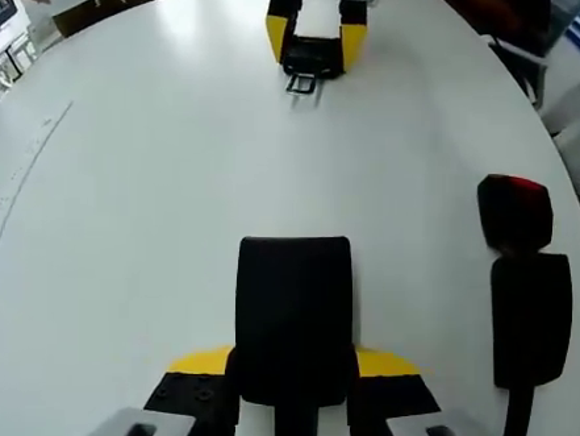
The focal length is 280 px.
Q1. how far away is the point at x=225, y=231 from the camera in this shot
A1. 6.1 in

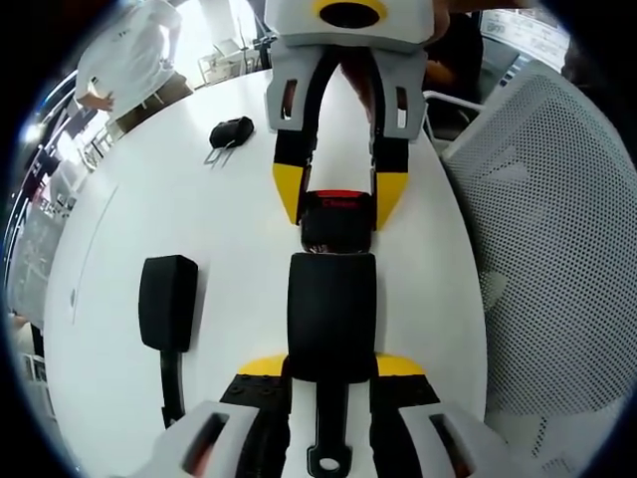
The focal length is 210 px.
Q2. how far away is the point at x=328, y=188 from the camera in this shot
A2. 7.1 in

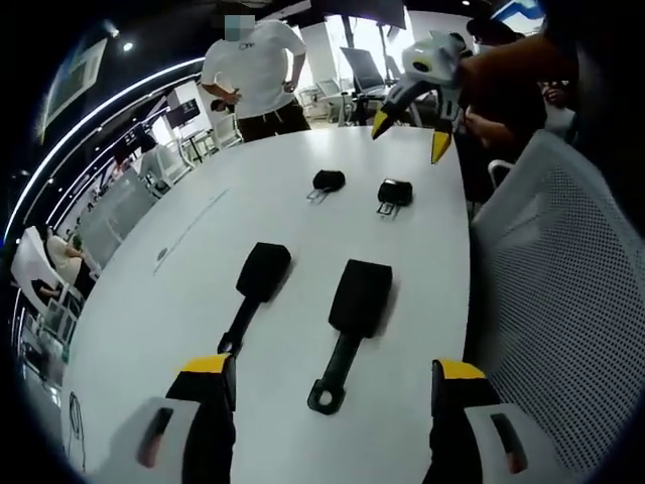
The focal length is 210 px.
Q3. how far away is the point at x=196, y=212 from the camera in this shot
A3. 18.7 in

